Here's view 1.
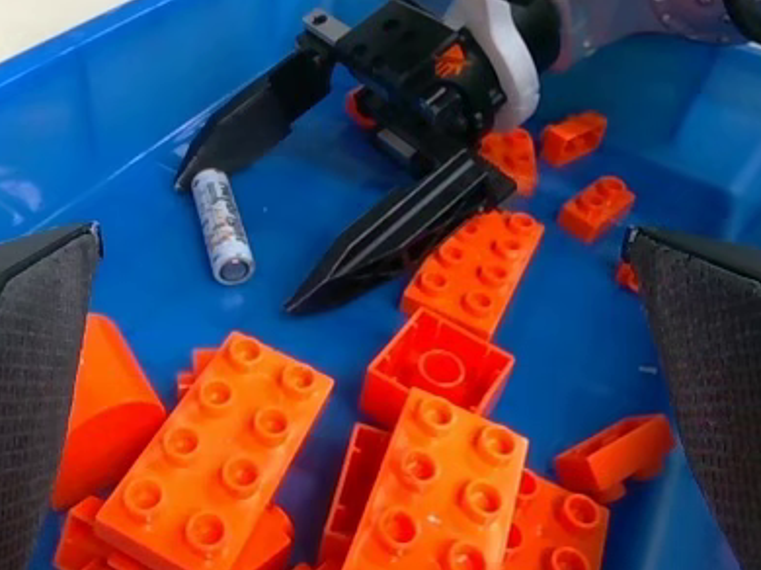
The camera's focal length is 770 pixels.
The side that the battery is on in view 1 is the left.
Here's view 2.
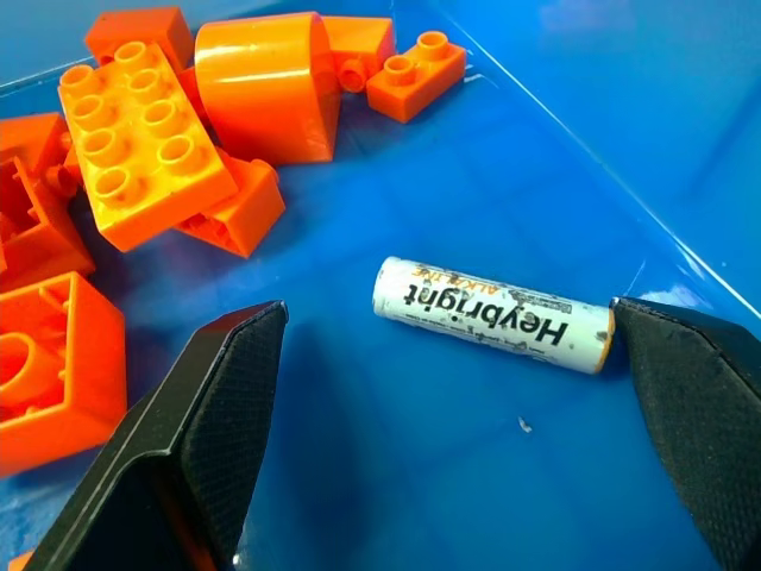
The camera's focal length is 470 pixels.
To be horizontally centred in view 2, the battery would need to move left.
